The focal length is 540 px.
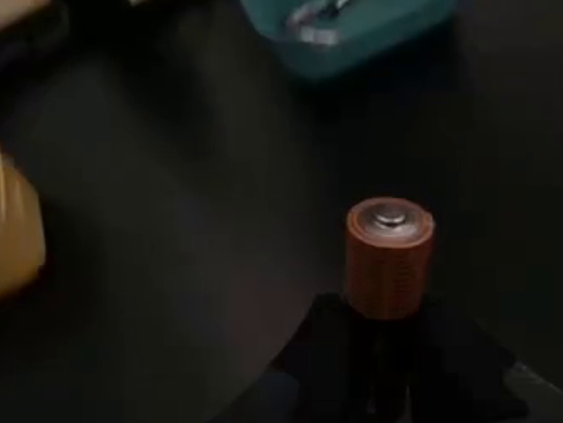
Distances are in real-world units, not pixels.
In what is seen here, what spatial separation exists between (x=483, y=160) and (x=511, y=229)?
2.06 inches

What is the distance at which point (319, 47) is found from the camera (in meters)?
0.372

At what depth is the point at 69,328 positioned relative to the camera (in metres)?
0.369

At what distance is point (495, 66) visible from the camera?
1.241 feet

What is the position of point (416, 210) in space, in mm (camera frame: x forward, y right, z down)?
(88, 22, 0)

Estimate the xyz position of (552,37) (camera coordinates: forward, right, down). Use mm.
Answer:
(377, 192, -123)

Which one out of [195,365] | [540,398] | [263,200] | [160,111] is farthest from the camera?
[160,111]

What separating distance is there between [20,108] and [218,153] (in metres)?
0.212

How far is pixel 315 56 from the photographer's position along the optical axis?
0.380 m

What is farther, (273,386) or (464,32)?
(464,32)

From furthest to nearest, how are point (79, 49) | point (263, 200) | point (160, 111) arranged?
point (79, 49), point (160, 111), point (263, 200)

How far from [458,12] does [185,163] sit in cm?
23.8

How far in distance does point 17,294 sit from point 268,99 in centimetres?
23.0

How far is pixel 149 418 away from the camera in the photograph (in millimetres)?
322

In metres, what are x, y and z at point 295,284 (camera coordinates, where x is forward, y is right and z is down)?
(0.338, 0.009, 0.045)

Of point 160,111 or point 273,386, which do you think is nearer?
point 273,386

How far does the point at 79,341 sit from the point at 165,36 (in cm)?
27.7

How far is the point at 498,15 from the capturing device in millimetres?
400

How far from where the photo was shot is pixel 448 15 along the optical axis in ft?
1.316

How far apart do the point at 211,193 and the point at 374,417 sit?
0.991ft

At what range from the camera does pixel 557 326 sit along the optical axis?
0.924ft

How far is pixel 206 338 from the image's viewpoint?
13.26 inches
